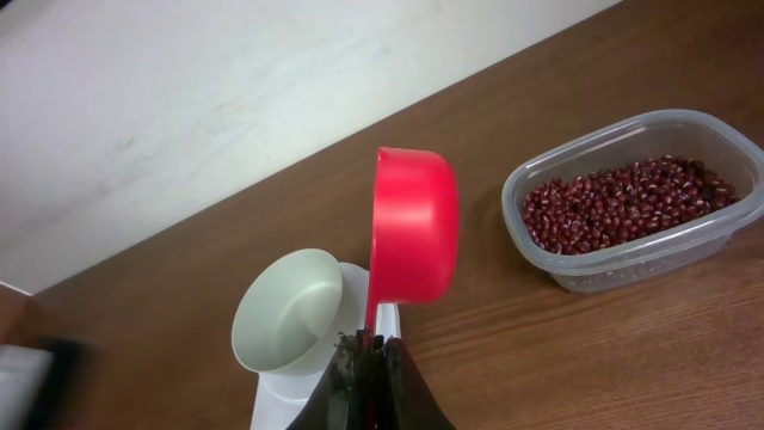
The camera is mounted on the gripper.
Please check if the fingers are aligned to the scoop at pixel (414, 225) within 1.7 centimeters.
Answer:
no
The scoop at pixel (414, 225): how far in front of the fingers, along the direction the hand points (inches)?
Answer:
0.6
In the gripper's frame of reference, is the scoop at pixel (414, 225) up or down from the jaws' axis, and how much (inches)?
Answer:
up: 1.1
